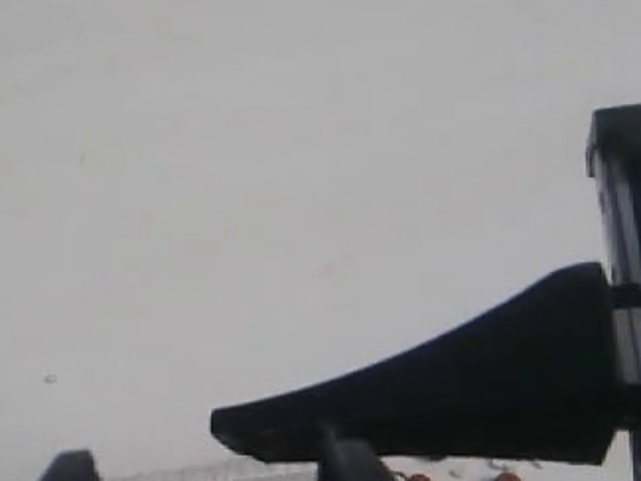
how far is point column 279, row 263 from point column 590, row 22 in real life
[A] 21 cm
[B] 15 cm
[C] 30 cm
[B] 15 cm

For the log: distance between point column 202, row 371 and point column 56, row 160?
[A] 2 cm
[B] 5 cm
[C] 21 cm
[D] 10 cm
[D] 10 cm

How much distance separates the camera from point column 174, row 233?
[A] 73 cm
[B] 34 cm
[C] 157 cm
[B] 34 cm

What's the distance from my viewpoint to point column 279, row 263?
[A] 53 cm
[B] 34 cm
[B] 34 cm

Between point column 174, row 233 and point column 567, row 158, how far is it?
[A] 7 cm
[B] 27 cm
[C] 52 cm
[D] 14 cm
[D] 14 cm

